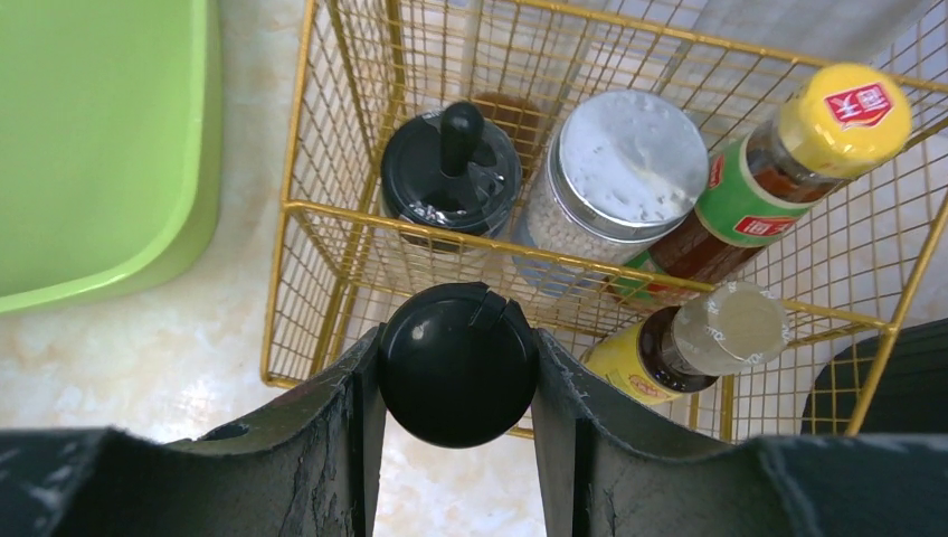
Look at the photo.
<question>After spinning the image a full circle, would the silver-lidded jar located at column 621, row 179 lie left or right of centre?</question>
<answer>right</answer>
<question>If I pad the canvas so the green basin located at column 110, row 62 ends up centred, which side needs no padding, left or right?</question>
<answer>right</answer>
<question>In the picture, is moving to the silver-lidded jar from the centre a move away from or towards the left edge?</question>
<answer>away from</answer>
